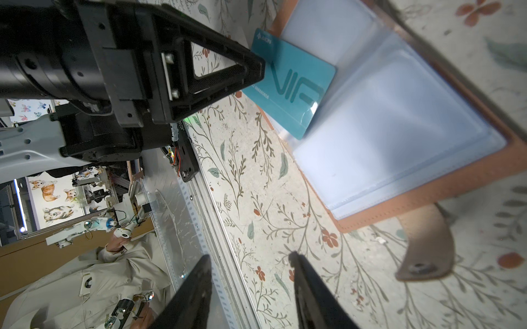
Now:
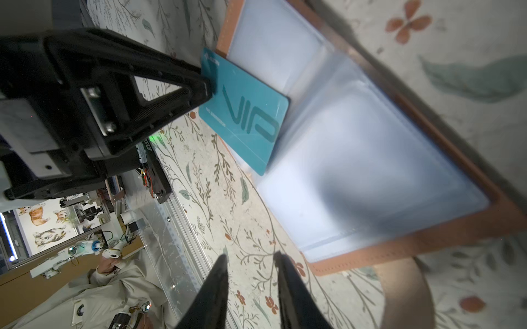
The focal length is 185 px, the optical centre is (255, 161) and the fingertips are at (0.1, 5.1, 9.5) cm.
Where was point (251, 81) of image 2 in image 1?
[301, 54]
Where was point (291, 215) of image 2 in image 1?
[324, 176]
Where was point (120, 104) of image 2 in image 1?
[184, 74]
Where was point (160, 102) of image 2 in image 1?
[214, 79]
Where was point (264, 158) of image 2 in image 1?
[304, 122]
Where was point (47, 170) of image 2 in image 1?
[128, 118]
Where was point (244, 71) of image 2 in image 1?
[295, 47]
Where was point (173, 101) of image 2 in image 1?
[228, 78]
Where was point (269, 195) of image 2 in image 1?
[304, 160]
